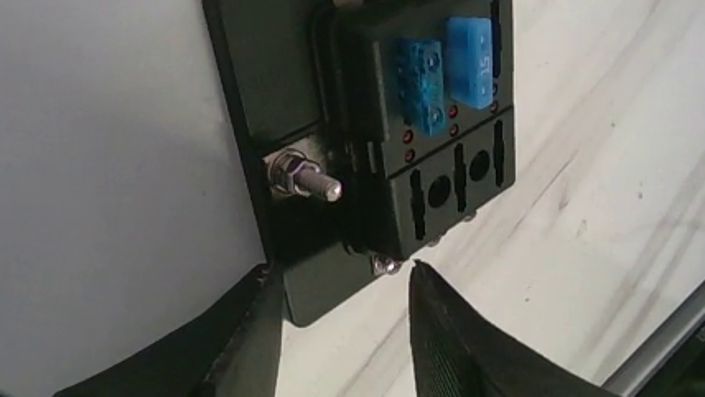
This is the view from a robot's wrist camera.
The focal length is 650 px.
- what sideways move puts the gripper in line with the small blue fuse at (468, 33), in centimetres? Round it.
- 3 centimeters right.
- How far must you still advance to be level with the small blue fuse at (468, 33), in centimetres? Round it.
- Close to 3 centimeters.
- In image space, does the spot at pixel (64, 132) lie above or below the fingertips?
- In the shot, the spot at pixel (64, 132) is above the fingertips.
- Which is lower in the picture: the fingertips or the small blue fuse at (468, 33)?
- The fingertips are lower in the picture.
